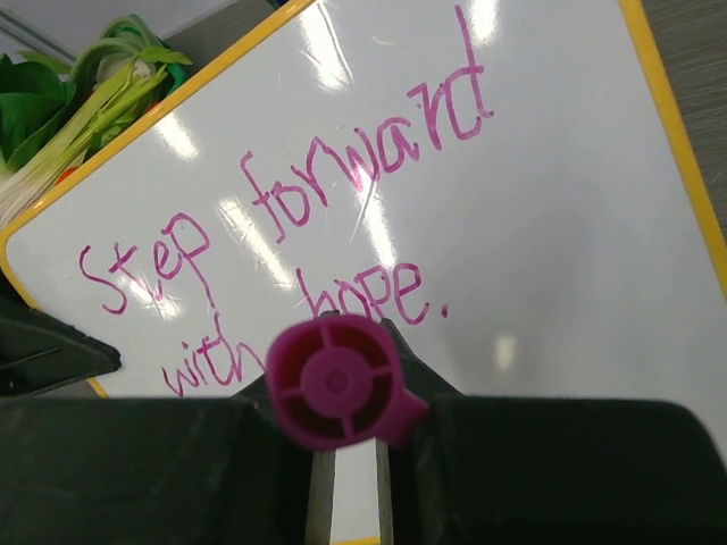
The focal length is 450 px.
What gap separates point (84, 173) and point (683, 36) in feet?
1.23

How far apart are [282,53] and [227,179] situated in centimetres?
6.8

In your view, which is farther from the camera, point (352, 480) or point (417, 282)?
point (352, 480)

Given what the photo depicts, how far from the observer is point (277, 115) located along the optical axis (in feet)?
0.68

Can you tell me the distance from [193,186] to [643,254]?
217mm

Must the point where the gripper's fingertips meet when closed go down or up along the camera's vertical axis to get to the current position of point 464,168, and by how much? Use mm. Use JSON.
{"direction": "up", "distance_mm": 62}

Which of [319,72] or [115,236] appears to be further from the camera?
[115,236]

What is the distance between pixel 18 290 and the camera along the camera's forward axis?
280 mm

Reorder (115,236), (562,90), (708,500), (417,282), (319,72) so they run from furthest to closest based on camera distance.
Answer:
(115,236) → (417,282) → (319,72) → (562,90) → (708,500)

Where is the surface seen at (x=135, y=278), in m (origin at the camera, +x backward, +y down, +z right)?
(-0.267, 0.004, -0.139)

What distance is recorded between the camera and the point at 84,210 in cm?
25.3

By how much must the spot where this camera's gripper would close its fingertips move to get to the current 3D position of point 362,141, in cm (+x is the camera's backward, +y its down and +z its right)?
(-4.9, -7.6, 0.2)

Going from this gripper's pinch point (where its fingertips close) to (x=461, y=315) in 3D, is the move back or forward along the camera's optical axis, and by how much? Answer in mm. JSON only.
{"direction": "forward", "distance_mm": 66}

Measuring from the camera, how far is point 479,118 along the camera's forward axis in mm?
181

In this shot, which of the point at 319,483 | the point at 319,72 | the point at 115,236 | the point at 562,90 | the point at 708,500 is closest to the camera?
the point at 708,500

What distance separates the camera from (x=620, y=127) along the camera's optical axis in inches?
6.56

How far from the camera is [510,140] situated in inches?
7.10

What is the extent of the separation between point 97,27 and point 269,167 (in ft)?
2.39

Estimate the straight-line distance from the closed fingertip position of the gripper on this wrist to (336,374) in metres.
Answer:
0.10

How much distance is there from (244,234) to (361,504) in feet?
0.57

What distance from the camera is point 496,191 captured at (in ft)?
0.62

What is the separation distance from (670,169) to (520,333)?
9.1 centimetres

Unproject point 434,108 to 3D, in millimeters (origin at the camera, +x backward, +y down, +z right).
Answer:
(-184, -68, 29)

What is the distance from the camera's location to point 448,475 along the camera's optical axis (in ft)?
0.12

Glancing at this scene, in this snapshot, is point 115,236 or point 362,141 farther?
point 115,236

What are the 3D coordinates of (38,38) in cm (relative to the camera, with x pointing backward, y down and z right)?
(-74.3, -39.5, -55.2)

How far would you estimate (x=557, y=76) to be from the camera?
16.7cm
